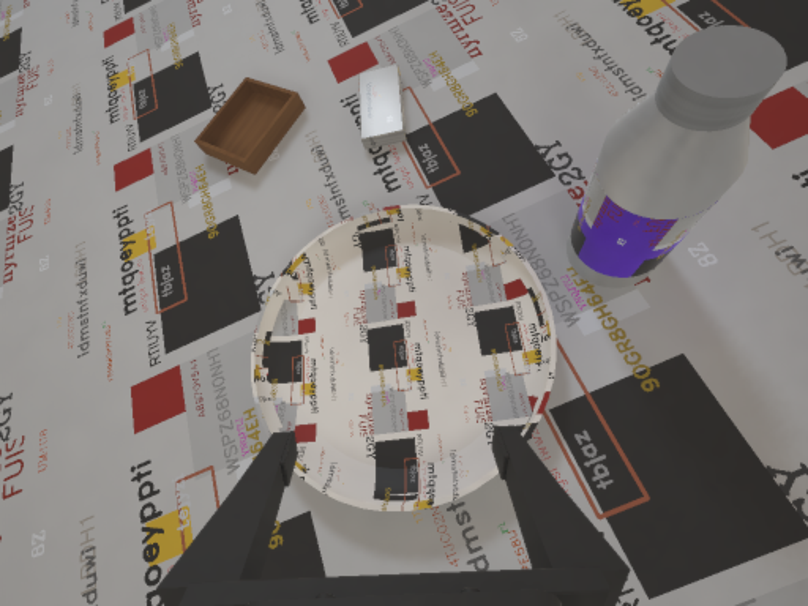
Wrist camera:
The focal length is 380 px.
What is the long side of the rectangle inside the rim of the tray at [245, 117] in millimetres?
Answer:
About 68 mm.
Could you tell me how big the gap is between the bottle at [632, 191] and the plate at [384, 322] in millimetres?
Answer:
About 27 mm.
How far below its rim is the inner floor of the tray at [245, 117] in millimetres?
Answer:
About 12 mm.
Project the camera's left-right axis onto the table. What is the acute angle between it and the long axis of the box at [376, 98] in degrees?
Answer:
About 86 degrees.
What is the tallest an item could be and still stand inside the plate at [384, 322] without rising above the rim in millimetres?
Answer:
About 16 mm.
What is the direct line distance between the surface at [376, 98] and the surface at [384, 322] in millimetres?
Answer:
About 181 mm.
